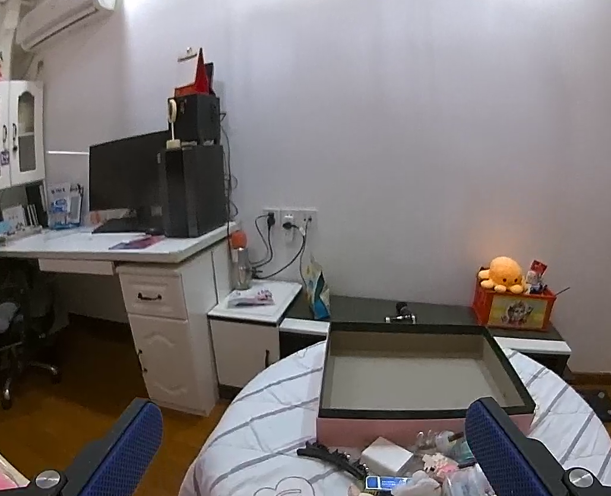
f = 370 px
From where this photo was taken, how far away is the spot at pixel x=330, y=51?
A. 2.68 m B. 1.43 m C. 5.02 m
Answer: B
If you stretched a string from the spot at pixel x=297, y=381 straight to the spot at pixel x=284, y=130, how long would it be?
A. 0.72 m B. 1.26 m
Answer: B
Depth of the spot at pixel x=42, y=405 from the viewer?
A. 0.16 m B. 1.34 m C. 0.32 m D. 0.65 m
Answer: B
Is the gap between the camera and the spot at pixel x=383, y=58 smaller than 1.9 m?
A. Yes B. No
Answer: A
